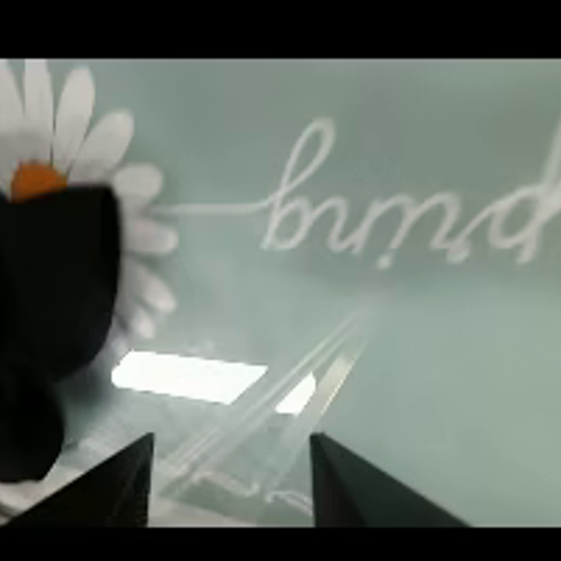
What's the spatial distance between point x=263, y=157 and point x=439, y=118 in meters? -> 0.053
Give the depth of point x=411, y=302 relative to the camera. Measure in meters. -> 0.186
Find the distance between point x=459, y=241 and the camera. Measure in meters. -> 0.173
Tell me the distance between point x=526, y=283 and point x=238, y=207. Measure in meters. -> 0.087
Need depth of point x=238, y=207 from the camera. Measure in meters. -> 0.204
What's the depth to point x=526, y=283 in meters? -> 0.168
